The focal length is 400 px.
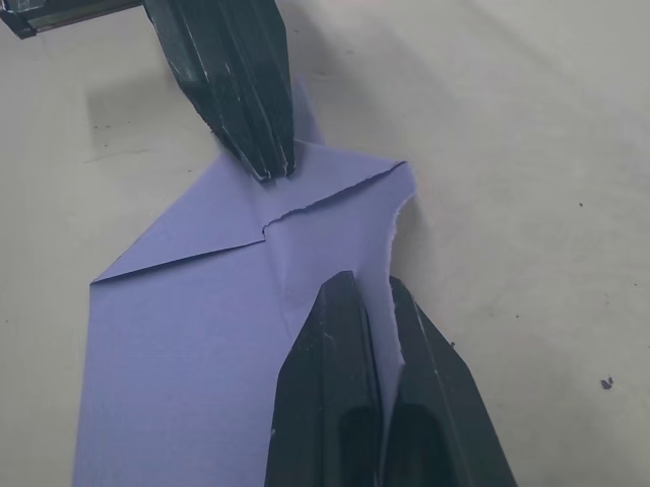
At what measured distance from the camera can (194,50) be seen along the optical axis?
0.348ft

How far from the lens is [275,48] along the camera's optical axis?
11.1 cm

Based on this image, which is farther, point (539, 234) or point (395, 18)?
point (395, 18)

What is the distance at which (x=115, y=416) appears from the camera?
0.09 m

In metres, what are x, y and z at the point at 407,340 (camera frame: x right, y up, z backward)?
(0.014, -0.017, -0.070)

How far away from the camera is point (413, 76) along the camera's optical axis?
14.8 centimetres

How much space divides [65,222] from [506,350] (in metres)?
0.13

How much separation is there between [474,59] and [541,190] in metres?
0.07

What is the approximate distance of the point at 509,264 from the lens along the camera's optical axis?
0.10m

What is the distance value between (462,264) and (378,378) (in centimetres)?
5.1

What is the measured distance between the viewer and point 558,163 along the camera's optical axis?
0.399 feet

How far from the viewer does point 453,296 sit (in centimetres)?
10.0

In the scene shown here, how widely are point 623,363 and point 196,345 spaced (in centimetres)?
9.9

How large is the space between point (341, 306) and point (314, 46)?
0.12 meters

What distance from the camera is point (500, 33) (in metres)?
0.16

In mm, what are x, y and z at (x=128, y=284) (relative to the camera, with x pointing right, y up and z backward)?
(-52, -12, -104)

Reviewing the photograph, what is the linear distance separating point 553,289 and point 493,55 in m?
0.10

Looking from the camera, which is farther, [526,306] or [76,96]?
[76,96]

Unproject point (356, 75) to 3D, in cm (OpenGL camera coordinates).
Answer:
(1.2, 6.2, -14.9)

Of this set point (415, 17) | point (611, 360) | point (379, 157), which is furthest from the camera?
point (415, 17)

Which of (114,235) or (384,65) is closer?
(114,235)

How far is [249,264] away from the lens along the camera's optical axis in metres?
0.11

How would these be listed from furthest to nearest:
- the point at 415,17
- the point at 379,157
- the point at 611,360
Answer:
the point at 415,17, the point at 379,157, the point at 611,360
